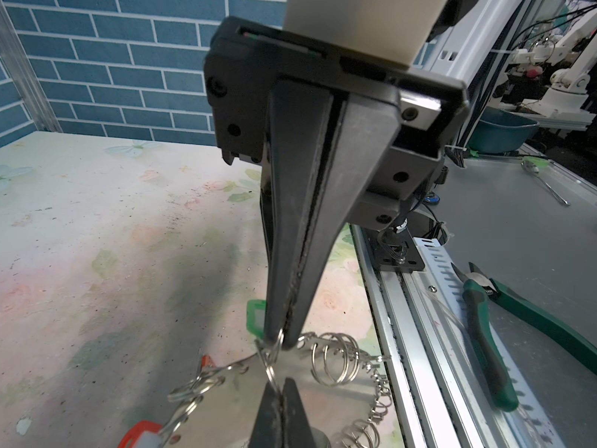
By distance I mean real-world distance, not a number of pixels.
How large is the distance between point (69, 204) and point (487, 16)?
0.597 m

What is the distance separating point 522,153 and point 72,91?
1.183m

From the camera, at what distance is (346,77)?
9.3 cm

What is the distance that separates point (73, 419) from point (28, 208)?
0.346 m

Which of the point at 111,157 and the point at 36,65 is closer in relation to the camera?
the point at 111,157

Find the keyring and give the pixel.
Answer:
[333, 360]

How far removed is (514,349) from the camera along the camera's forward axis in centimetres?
28.3

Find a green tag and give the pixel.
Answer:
(254, 317)

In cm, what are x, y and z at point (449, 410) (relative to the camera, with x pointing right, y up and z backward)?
(14.0, -16.2, -23.3)

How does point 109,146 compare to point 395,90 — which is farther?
point 109,146

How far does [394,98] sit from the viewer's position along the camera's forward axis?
3.70 inches

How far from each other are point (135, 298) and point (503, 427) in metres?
0.379

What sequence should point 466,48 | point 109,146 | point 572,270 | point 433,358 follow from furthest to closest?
1. point 109,146
2. point 572,270
3. point 466,48
4. point 433,358

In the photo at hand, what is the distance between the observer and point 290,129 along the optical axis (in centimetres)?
8.6

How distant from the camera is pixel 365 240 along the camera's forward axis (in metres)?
0.391

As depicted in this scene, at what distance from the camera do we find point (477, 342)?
10.53 inches

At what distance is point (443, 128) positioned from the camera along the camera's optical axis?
11.2cm

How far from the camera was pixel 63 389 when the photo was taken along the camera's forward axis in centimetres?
19.2

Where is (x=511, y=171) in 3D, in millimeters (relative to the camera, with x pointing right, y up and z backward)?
(508, 115, -662)
